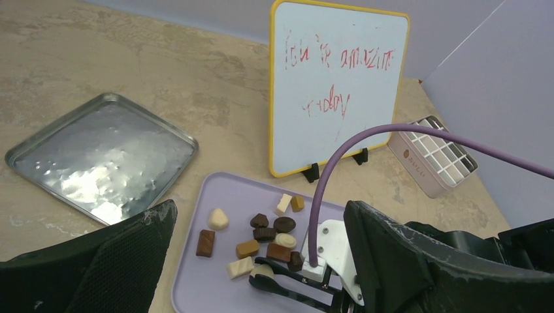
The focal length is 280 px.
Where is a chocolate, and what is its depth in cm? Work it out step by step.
Position in the image: (264, 238)
Edge pixels: (253, 235), (276, 235)
Size in pixels = 276 - 253 = 23 px
True size: about 3.4 cm
Depth = focal length * true size / size in pixels = 280 * 3.4 / 23 = 41.4 cm
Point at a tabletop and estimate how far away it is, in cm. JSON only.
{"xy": [98, 53], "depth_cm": 51.4}
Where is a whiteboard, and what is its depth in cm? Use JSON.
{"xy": [340, 91], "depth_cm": 51.4}
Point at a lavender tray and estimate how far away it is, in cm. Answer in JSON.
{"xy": [196, 287], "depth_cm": 36.5}
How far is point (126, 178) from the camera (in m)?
0.406
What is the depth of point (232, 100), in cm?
58.0
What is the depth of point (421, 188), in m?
0.662
